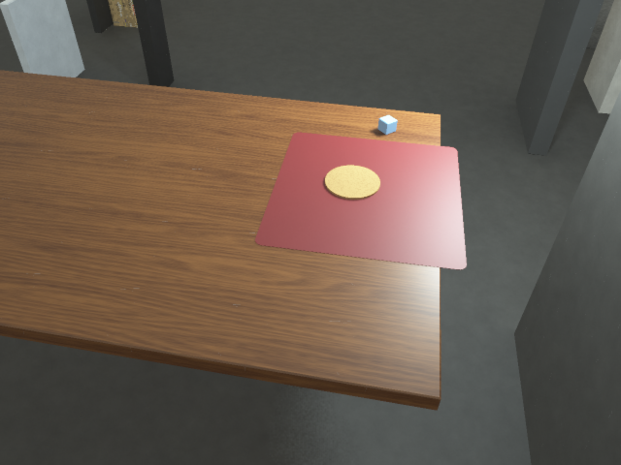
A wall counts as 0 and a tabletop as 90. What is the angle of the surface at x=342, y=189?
About 89 degrees.
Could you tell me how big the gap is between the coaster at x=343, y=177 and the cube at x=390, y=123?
About 0.14 metres.
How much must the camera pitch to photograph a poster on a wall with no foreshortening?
About 42 degrees.
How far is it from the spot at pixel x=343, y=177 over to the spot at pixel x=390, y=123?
About 0.20 metres.
